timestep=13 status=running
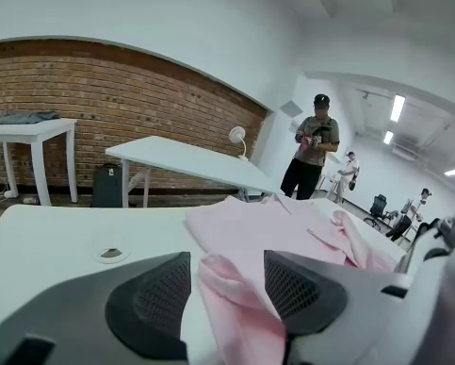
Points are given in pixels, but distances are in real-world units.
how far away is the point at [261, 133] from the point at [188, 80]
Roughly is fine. Approx. 48 inches
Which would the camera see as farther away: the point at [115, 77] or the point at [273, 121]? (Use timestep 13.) The point at [273, 121]
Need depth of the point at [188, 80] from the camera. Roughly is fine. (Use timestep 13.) Approx. 48 inches
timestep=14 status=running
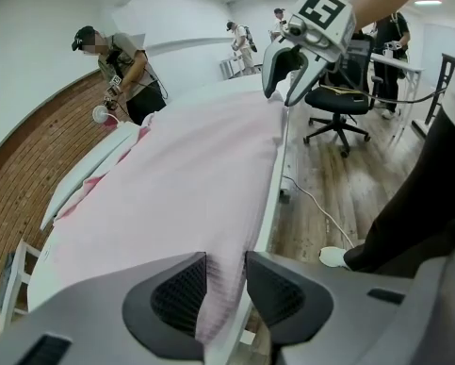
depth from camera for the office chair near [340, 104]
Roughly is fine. Approx. 32 inches
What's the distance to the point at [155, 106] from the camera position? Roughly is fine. Approx. 46 inches
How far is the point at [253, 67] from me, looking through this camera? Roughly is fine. Approx. 140 inches
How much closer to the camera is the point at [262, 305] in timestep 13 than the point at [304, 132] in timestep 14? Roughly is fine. 50 inches
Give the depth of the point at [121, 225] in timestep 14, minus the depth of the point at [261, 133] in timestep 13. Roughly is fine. -74 inches
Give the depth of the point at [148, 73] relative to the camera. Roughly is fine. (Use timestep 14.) Approx. 41 inches
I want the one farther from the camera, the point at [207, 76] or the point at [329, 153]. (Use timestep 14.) The point at [207, 76]
